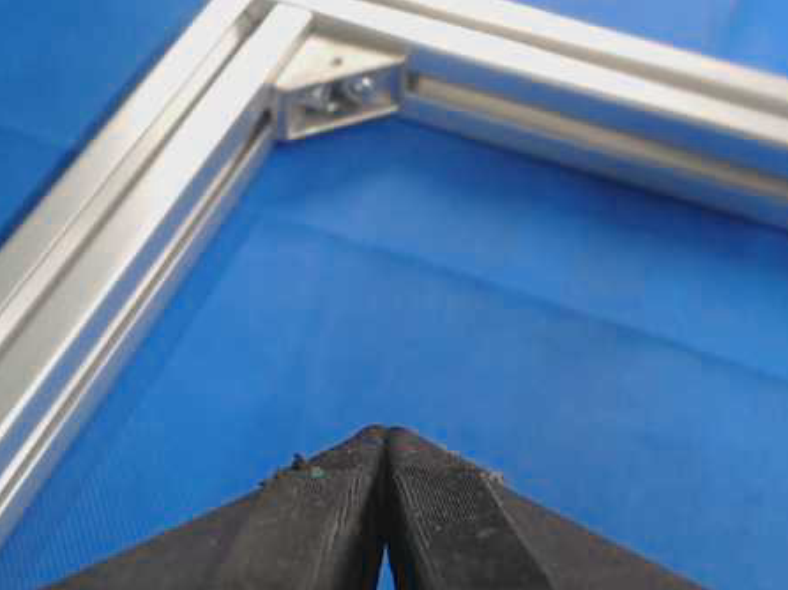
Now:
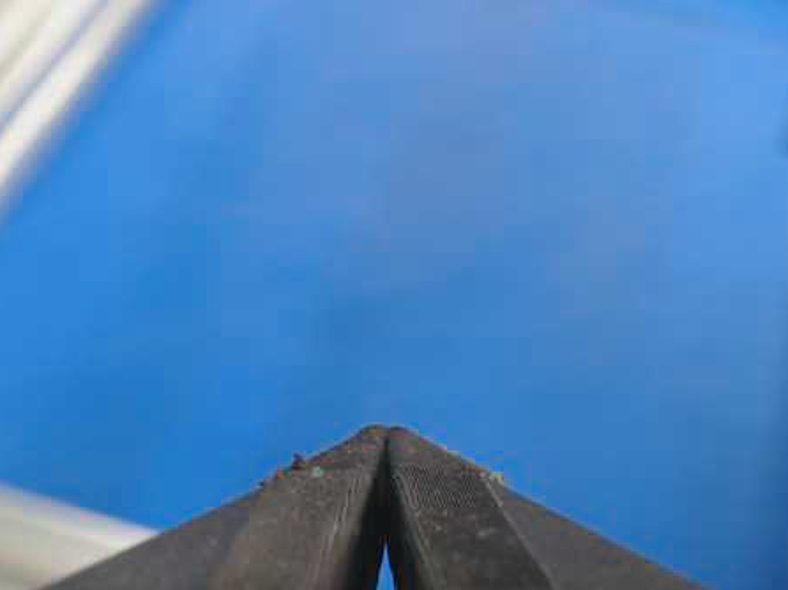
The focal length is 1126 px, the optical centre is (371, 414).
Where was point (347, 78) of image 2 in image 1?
hidden
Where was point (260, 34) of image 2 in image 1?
[315, 384]
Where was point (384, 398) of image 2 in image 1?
out of view
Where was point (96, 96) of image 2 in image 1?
[88, 476]
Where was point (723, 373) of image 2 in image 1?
out of view
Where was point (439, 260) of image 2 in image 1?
out of view
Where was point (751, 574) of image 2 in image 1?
out of view
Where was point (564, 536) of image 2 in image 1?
on the gripper
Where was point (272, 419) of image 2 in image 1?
out of view
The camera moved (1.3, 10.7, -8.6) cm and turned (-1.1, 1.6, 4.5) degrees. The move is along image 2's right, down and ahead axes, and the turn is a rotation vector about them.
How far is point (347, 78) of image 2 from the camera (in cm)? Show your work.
Same point in image 1: hidden, so can't triangulate
Depth ≈ 33.6 cm
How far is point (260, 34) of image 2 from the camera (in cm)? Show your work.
Same point in image 1: (315, 384)
Lens distortion: small
Corrected for the turn = (315, 384) rotated by (1.1, -1.6, -4.5) degrees = (280, 368)
Disparity in y = 368 - 34 = 334 px
Pixels from centre = 368 - 414 = -46 px
Depth = (focal length · move down - pixels from centre · move ahead) / disparity = (1126 · 10.7 - (-46) · (-8.6)) / 334 = (12048.2 - 395.6) / 334 = 11652.6 / 334 = 34.9 cm
